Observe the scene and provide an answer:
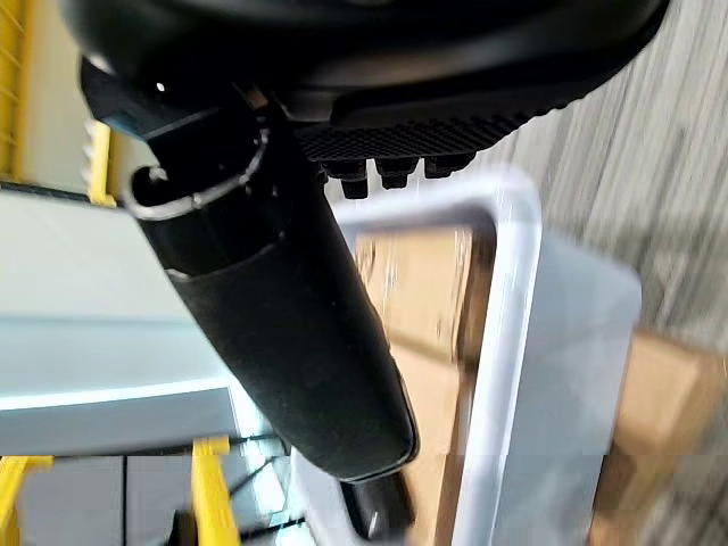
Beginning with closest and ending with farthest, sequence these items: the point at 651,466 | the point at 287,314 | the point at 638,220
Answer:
the point at 287,314, the point at 651,466, the point at 638,220

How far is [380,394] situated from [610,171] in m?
0.754

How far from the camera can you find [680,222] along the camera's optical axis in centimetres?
53.8

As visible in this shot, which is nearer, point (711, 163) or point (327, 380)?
point (327, 380)

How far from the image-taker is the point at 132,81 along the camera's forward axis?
43 mm

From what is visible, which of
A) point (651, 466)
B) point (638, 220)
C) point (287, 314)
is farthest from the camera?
point (638, 220)

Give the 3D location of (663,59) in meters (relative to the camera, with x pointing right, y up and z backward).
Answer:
(0.509, 0.376, -0.578)

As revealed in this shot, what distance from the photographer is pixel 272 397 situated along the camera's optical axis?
69 mm

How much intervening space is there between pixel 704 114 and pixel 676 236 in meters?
0.190

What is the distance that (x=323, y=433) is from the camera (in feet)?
0.255

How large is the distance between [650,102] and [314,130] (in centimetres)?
78.2

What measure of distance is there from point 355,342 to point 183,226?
3.7 cm

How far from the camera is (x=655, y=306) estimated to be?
0.553 meters

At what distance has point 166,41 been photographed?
40 mm

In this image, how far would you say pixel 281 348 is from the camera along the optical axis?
0.063 meters

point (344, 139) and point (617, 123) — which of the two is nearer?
point (344, 139)

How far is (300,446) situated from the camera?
0.264ft

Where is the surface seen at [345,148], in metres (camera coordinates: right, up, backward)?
(-0.004, 0.027, -0.071)

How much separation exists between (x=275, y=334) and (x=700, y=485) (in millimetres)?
579

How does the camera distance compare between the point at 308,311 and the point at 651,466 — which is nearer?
the point at 308,311

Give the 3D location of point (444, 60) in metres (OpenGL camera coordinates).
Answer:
(0.011, 0.029, -0.046)

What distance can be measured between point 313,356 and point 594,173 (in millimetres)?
778

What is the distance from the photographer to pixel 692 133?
535 millimetres
